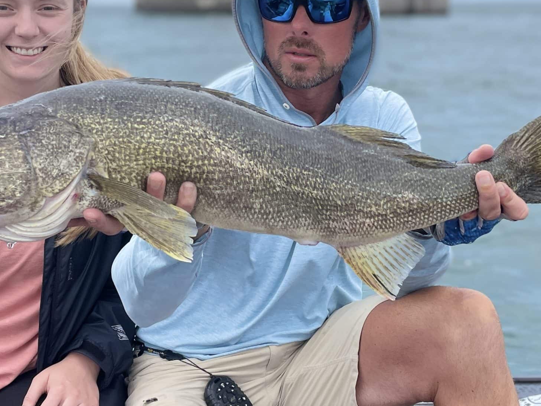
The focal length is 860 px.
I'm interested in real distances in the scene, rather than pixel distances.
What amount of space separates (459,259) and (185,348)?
6.06m

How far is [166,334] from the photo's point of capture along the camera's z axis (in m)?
3.04

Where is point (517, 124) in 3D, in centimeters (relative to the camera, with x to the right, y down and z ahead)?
(472, -151, 1686)

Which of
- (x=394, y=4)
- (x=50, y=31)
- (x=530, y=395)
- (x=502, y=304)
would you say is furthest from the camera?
(x=394, y=4)

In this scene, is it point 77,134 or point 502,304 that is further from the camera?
point 502,304

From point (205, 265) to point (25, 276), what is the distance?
0.63 m

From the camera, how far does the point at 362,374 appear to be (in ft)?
9.50

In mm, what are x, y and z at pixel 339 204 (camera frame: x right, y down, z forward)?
(210, 5, 2652)

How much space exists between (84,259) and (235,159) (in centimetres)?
74

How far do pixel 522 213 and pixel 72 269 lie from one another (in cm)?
146

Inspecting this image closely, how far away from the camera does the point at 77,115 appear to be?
2.39 meters

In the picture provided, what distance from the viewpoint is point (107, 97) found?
2.42 meters

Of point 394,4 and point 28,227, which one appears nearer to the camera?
point 28,227

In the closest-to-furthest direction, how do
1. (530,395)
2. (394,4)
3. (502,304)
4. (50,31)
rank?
(50,31)
(530,395)
(502,304)
(394,4)

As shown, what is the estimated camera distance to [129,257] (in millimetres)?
2718

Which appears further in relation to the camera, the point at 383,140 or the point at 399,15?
the point at 399,15

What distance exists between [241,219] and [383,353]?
2.27 ft

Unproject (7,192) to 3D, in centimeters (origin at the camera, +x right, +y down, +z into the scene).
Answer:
(-72, -3, 234)

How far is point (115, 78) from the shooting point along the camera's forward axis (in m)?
2.83

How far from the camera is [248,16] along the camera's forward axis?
11.4 feet

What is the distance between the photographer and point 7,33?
113 inches

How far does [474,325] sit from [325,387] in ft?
1.76

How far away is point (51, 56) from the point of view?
290 cm
